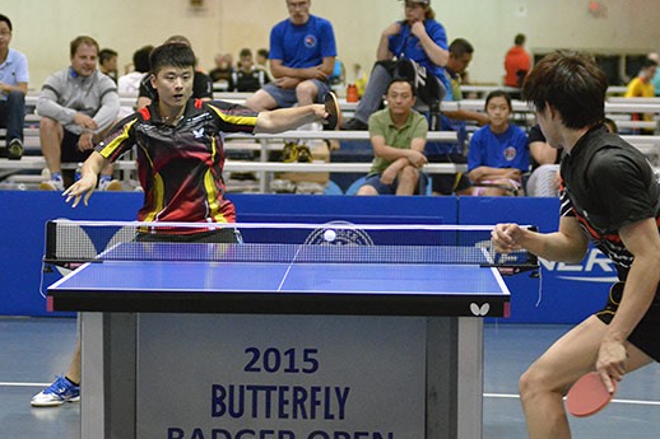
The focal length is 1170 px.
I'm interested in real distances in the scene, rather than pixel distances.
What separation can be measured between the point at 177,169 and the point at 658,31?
17.7 m

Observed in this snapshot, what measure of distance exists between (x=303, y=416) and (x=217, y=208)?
1520 mm

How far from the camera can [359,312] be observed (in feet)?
12.6

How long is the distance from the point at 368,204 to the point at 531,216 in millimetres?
1167

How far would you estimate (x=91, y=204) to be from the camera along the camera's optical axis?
326 inches

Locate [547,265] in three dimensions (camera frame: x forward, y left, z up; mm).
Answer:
(8370, -1555, -329)

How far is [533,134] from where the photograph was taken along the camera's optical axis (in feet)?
29.9

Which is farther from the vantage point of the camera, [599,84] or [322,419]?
[322,419]

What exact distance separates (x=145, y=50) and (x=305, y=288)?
643 centimetres

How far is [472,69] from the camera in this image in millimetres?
21588

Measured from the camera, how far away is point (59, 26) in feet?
68.9

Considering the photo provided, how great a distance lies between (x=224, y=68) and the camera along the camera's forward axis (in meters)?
18.5

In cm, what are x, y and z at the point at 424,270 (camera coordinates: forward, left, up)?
(456, -37, -20)

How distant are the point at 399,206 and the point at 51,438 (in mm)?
3450

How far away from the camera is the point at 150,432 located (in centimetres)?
437

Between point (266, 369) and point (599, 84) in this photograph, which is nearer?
point (599, 84)

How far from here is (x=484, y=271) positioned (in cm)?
452

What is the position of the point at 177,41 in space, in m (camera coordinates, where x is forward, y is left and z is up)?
(5.58, 0.73, 0.85)

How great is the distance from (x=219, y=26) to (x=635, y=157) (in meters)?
18.4

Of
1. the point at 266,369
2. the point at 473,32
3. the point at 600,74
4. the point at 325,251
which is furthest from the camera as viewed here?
the point at 473,32

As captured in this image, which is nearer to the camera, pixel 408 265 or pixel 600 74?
pixel 600 74

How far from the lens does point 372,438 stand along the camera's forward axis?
4.33m

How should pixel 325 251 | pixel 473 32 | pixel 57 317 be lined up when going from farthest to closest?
pixel 473 32
pixel 57 317
pixel 325 251
